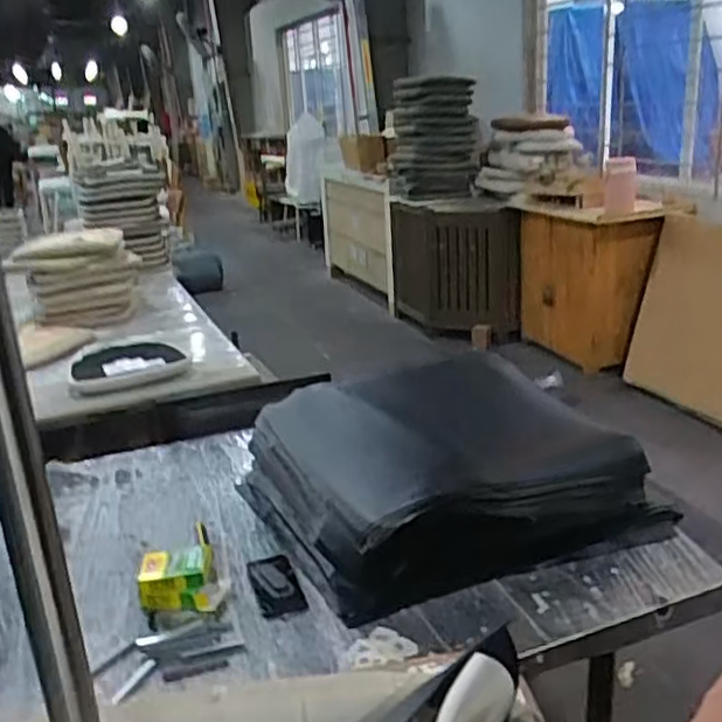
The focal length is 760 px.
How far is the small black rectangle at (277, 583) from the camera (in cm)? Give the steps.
Edge pixels: (265, 557), (287, 615)
Actual span: about 11.2 cm
Apparent span = sqrt((287 - 265)^2 + (615 - 557)^2) = 62 px
Depth = focal length * actual span / apparent span = 760 * 11.2 / 62 = 137.3 cm
